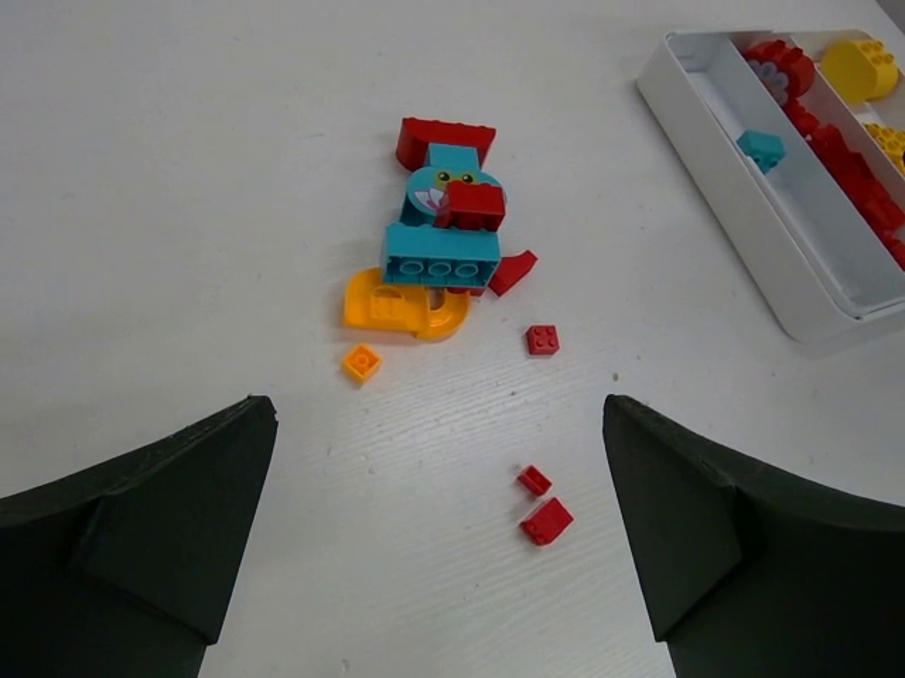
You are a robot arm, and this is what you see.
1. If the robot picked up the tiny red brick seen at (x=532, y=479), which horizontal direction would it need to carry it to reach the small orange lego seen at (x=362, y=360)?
left
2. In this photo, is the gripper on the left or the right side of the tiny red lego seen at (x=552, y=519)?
left
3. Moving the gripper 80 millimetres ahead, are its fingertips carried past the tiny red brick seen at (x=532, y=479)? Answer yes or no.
yes
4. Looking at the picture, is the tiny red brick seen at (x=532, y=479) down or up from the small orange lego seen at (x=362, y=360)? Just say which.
down
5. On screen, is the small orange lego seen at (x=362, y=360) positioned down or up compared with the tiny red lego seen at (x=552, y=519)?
up
